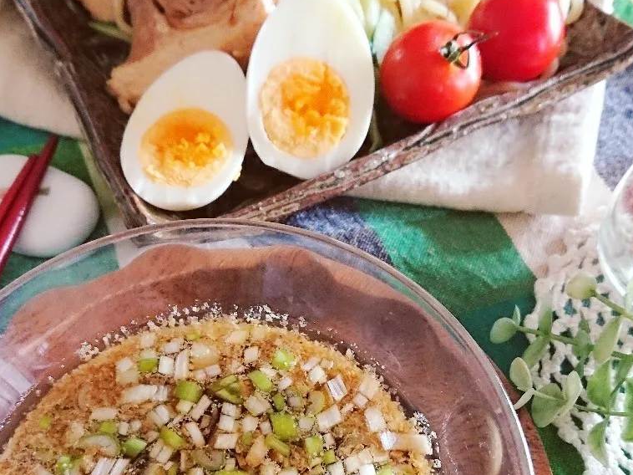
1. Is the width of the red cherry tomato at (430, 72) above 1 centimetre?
Yes.
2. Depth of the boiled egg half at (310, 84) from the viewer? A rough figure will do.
Around 35 centimetres.
